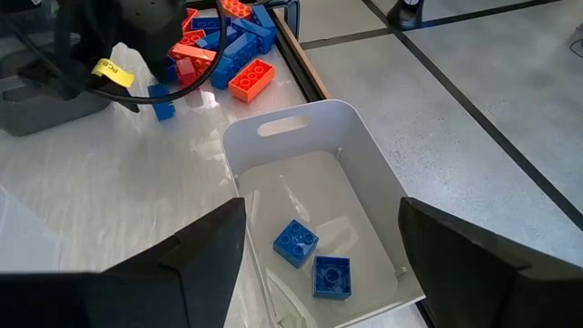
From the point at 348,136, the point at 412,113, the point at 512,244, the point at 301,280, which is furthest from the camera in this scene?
the point at 412,113

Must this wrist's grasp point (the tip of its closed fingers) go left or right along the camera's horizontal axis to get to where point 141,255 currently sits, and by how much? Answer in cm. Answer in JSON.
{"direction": "left", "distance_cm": 4.4}

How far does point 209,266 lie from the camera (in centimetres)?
7.4

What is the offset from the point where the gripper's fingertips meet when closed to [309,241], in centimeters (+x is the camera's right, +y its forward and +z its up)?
(0.6, 16.9, -5.5)

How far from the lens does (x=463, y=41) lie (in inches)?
76.02

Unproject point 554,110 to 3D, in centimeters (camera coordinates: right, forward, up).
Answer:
(143.5, 160.2, 29.0)

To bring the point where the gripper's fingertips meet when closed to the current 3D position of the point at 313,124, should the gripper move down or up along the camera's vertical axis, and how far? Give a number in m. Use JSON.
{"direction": "up", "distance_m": 0.060}

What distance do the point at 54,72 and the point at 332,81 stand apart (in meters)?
1.519

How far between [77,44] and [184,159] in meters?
0.150

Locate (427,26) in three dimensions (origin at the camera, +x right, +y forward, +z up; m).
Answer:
(0.927, 2.003, 0.933)

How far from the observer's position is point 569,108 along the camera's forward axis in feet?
5.307

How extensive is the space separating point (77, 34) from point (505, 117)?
1.848 m

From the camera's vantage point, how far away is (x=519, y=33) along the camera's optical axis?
6.624 feet

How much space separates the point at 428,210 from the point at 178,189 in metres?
0.292

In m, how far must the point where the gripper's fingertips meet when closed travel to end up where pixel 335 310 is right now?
0.195

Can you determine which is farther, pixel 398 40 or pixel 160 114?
pixel 398 40

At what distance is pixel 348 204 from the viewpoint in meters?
0.325

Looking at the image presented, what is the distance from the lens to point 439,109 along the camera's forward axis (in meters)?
1.564

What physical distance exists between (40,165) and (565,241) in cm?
166.4

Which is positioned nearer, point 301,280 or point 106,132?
point 301,280

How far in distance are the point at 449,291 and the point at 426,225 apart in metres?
0.018

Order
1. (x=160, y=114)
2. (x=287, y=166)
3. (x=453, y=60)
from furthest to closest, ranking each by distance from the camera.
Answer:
(x=453, y=60) → (x=160, y=114) → (x=287, y=166)

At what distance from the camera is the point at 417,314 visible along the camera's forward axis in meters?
0.270

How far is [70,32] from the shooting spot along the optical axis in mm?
254

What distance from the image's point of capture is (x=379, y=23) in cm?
200.0

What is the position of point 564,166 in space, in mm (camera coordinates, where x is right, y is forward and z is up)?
(1295, 1393, -12)

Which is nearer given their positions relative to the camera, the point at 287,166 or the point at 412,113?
the point at 287,166
